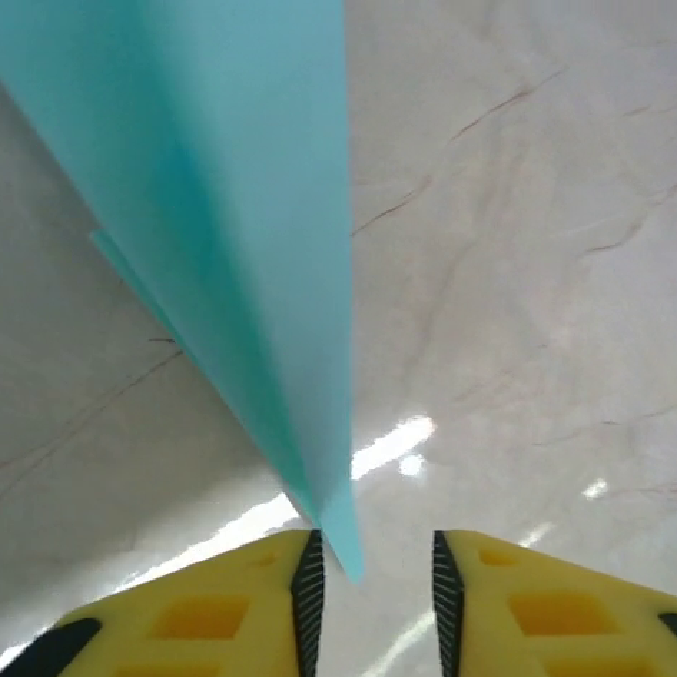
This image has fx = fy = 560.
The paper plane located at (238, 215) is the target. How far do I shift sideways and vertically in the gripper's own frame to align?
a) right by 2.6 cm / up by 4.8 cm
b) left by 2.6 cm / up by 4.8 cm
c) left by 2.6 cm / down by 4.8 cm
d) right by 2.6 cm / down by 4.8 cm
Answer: b)
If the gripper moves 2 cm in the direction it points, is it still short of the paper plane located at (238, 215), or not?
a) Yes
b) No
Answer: a)
